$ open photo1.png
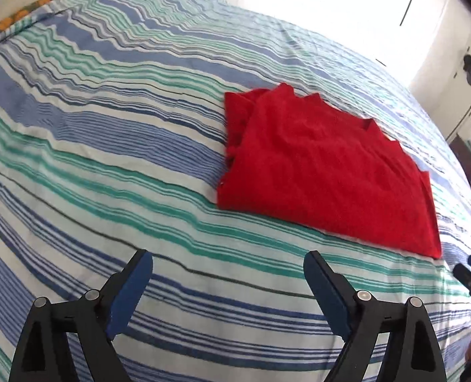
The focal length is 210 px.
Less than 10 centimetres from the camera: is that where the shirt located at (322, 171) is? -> no
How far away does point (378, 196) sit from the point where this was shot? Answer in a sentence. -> Its depth is about 20.9 centimetres.
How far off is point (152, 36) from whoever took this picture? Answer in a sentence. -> It's about 34.6 centimetres away.
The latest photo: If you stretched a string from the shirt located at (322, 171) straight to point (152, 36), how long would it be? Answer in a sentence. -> They're about 46.6 centimetres apart.
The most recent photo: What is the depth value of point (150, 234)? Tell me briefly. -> About 13.8 centimetres.
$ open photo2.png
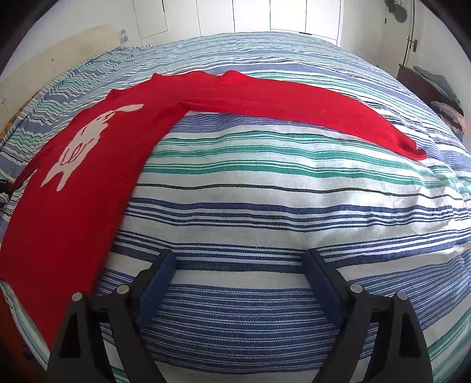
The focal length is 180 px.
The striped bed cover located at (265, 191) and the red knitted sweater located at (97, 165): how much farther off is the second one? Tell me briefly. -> Around 3.2 centimetres deeper.
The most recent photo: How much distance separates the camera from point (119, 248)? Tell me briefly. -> 10.5 centimetres, roughly.
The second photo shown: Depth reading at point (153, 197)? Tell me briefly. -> 12.7 centimetres.
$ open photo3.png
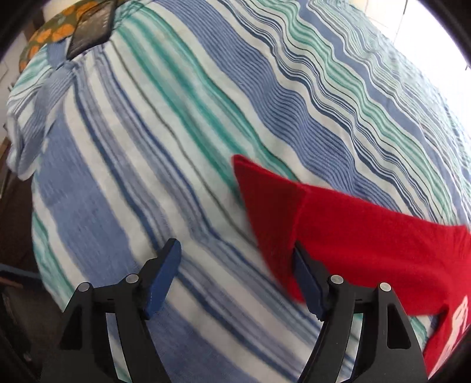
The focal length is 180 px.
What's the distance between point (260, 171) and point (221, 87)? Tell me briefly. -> 9.6 centimetres or so.
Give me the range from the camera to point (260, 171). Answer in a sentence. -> It's about 11.4 centimetres away.
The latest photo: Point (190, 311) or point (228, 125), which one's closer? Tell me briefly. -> Point (190, 311), I think.
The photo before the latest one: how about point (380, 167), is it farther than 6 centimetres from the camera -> yes
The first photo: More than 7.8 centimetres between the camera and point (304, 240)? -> yes
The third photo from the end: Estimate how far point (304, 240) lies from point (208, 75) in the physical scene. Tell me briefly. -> 27.2 centimetres
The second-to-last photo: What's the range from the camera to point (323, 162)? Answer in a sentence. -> The depth is 13.6 centimetres.
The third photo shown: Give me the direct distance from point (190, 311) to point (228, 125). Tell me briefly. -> Roughly 13.9 centimetres.
